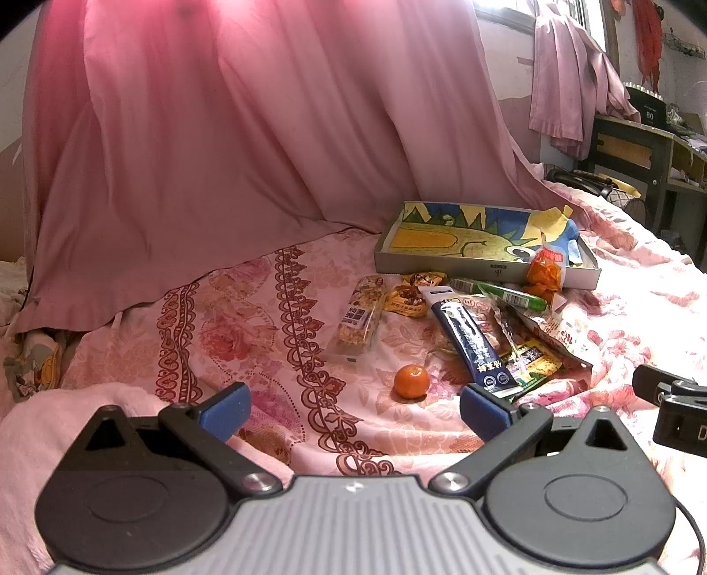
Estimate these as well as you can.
Operator: Estimate how far from the lens the orange snack bag @ x=543, y=271 is.
Robot: 0.379 metres
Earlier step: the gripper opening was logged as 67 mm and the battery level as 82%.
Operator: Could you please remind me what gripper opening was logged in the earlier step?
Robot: The gripper opening was logged as 67 mm.
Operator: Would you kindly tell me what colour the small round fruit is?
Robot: The small round fruit is orange.
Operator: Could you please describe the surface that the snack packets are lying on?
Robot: The snack packets are lying on a bed with floral-patterned bedding.
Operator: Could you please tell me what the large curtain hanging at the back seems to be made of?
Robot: Fabric
Operator: Need depth of the green sausage stick @ x=503, y=293 from the camera.
Robot: 0.393 metres
Operator: Estimate depth: the small orange @ x=411, y=381.
Robot: 0.292 metres
